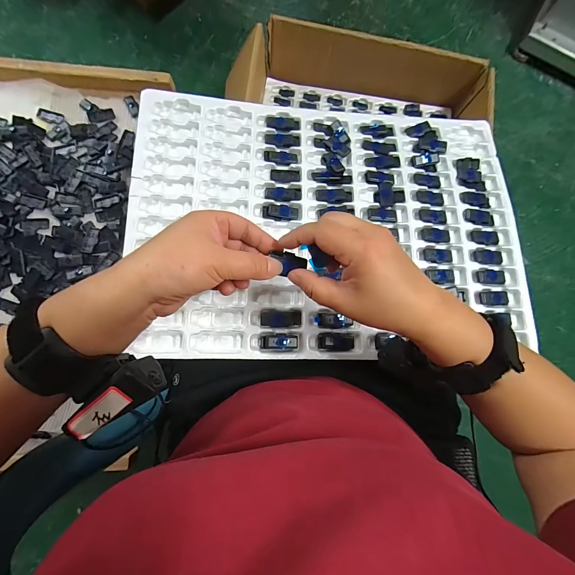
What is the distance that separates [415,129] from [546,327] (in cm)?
80.4

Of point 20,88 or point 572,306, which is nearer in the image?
point 20,88

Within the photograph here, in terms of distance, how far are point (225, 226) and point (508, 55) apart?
1.36 metres

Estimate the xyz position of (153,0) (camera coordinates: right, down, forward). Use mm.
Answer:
(-414, -887, 931)

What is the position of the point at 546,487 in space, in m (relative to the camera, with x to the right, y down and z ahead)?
(0.201, 0.155, 0.233)

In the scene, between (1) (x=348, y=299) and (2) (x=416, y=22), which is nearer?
(1) (x=348, y=299)

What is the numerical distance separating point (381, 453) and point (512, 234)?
360 millimetres

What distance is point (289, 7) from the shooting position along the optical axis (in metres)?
1.05

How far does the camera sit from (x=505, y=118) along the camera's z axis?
38.55 inches

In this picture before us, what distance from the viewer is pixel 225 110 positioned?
423 millimetres

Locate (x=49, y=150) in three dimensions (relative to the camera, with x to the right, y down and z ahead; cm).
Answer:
(-37.2, -21.4, 47.0)

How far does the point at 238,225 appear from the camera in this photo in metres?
0.24

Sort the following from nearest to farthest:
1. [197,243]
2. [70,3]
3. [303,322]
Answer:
1. [197,243]
2. [303,322]
3. [70,3]

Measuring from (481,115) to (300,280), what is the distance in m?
0.77

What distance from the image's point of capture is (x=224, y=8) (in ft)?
3.32

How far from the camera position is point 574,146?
3.164 ft

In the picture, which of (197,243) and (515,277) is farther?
(515,277)

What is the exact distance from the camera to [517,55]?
1.03 metres

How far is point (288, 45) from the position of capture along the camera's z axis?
0.73 meters

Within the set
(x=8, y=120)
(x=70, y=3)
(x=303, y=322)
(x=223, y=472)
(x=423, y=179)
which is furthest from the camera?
(x=70, y=3)

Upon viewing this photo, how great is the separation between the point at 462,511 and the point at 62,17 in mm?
1508

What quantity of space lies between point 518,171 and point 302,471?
1156 millimetres

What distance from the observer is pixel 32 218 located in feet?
1.49
